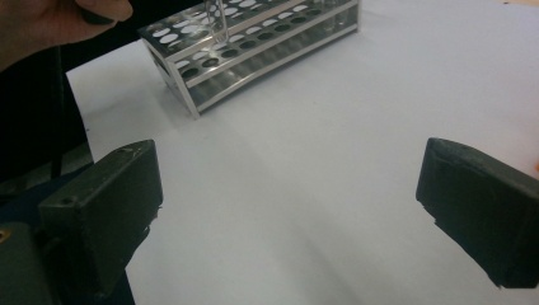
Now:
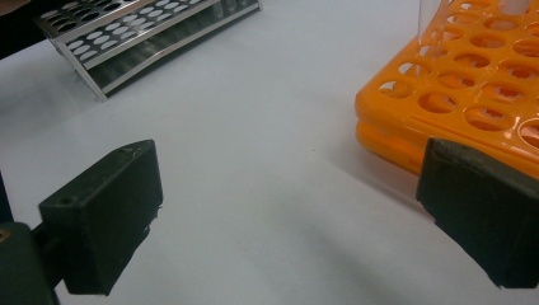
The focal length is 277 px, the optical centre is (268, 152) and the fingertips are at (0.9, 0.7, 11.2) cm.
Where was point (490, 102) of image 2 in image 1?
out of view
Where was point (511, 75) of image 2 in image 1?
out of view
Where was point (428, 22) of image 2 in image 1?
out of view
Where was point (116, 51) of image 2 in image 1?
[217, 70]
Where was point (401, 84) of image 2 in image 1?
out of view
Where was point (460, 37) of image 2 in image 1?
out of view
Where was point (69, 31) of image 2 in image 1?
[180, 50]
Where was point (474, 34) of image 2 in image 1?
out of view
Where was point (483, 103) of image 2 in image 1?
out of view
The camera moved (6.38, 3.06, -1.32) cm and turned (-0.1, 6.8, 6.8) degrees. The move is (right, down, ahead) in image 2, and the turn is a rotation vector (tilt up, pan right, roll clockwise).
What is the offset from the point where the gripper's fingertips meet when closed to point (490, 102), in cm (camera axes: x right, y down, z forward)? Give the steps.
In image 1: out of view, so can't triangulate
Depth ≈ 13.4 cm
Right of the camera = (x − centre x) × depth / focal length = (490 − 268) × 13.4 / 277 = 10.7 cm
Down from the camera = (y − centre y) × depth / focal length = (102 − 152) × 13.4 / 277 = -2.4 cm
Offset = (right, down, depth) − fingertips = (10.7, -2.4, 13.4) − (0.9, 0.7, 11.2) = (9.8, -3.1, 2.2) cm
Is that point where the fingertips would close? no
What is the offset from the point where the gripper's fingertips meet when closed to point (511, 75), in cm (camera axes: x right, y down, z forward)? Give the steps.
In image 1: out of view, so can't triangulate
Depth ≈ 14.5 cm
Right of the camera = (x − centre x) × depth / focal length = (511 − 268) × 14.5 / 277 = 12.7 cm
Down from the camera = (y − centre y) × depth / focal length = (75 − 152) × 14.5 / 277 = -4.0 cm
Offset = (right, down, depth) − fingertips = (12.7, -4.0, 14.5) − (0.9, 0.7, 11.2) = (11.8, -4.7, 3.3) cm
Is that point where the fingertips would close? no
